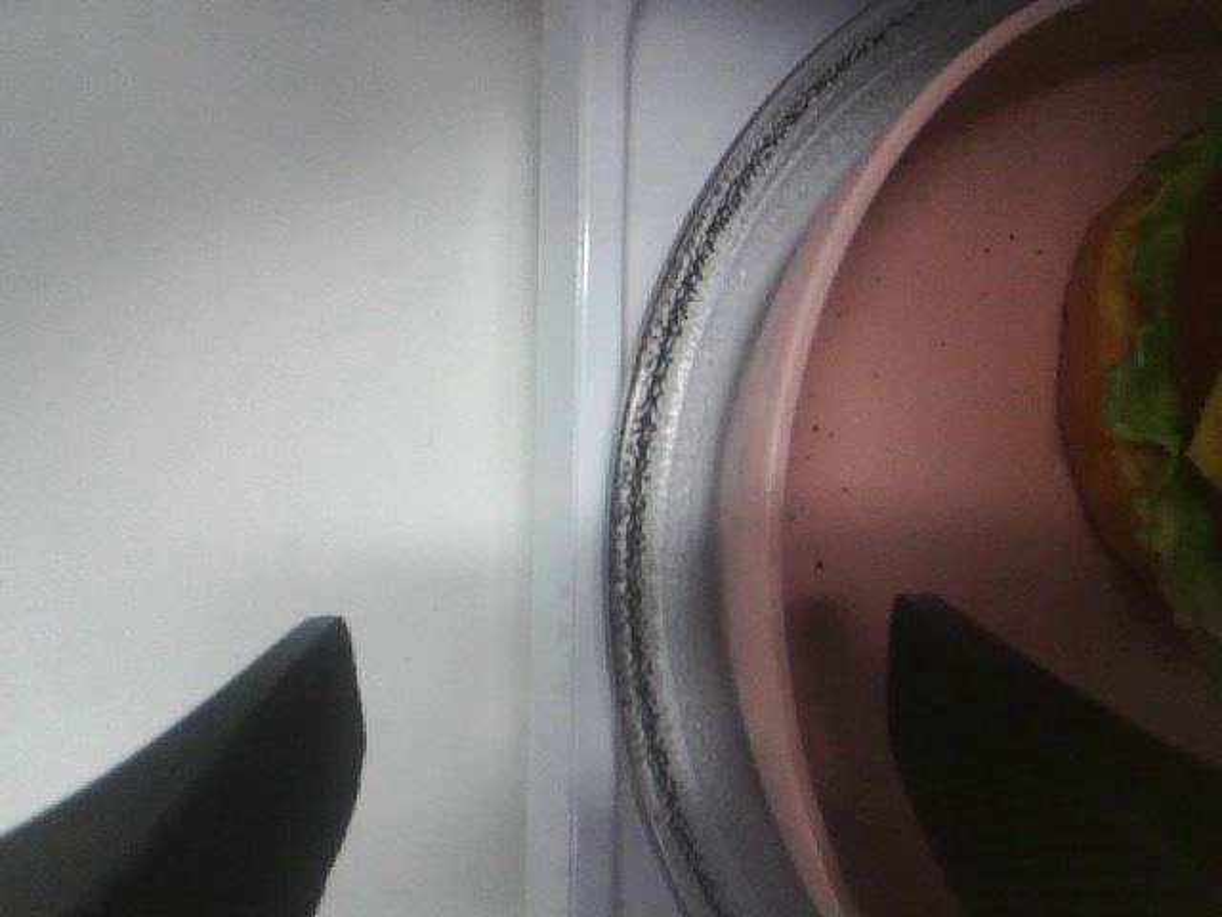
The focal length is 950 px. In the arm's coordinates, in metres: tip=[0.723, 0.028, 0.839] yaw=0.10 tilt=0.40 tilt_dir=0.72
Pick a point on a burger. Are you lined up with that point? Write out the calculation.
Burger: at (1138, 400)
Going straight down, the gripper lands at: (480, 551)
Offset right in the picture ≈ 0.113 m
Offset up in the picture ≈ 0.035 m
Picture right, in the arm's axes = (cos(yaw), sin(yaw)) = (cos(0.10), sin(0.10)) = (0.995, 0.100)
Picture up, in the arm's axes = (-sin(yaw), cos(yaw)) = (-0.100, 0.995)
Move = offset right · picture right + offset up · picture up = 0.113 · (0.995, 0.100) + 0.035 · (-0.100, 0.995) = (0.109, 0.046) m
New position = tip + move = (0.723, 0.028) + (0.109, 0.046) = (0.832, 0.074) m
Length of the move = √(0.109² + 0.046²) = 0.118 m
Lined up (within 0.02 m)? 0.118 ≥ 0.02, so no
